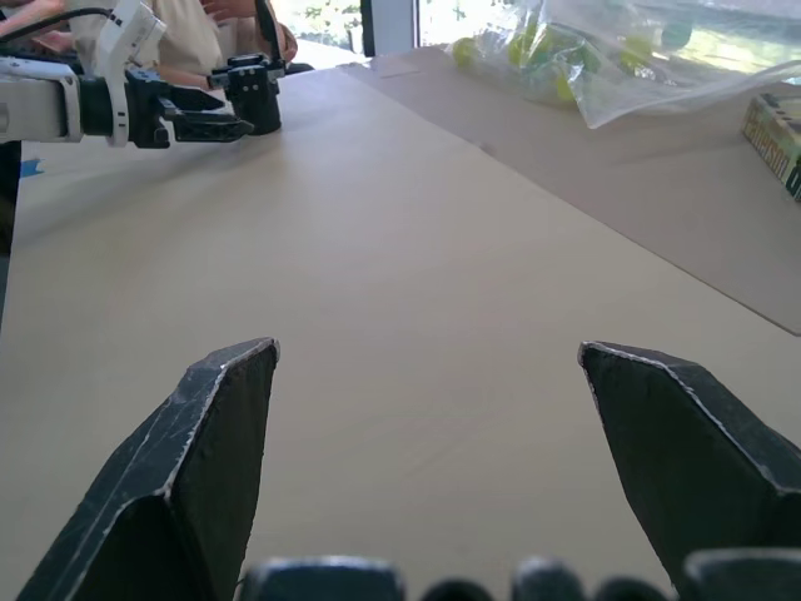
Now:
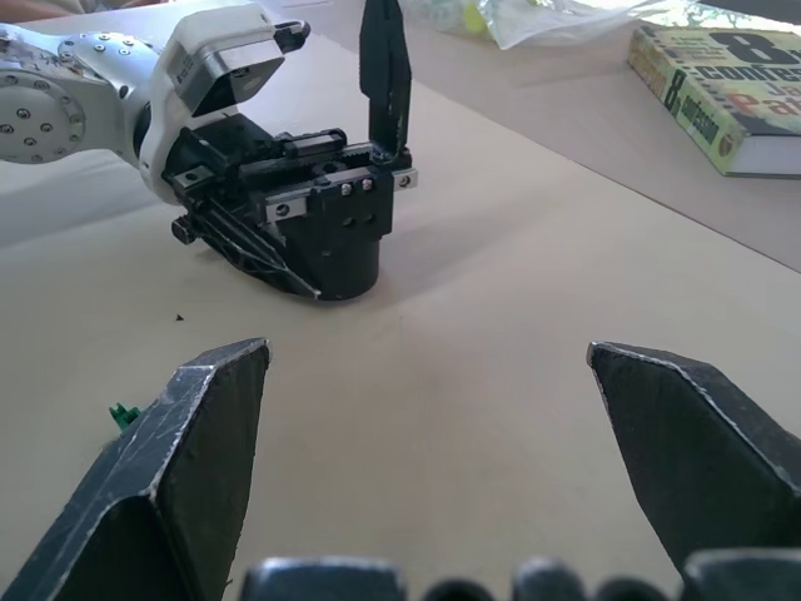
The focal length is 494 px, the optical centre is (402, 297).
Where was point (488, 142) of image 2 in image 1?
[566, 232]
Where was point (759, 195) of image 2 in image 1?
out of view
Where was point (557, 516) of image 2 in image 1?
out of view
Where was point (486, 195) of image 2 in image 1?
[553, 301]
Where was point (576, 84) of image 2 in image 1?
[677, 161]
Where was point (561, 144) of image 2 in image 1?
[650, 237]
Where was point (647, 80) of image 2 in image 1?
[765, 156]
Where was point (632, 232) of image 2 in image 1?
[728, 359]
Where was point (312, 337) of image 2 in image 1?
[336, 467]
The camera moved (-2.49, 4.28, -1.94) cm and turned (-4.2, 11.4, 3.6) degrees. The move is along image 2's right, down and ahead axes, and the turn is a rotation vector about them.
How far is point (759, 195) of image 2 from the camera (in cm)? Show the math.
Match in image 1: out of view, so can't triangulate
Depth by eye ≈ 32.8 cm
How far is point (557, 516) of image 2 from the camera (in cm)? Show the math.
Match in image 1: out of view, so can't triangulate
Depth by eye ≈ 17.0 cm
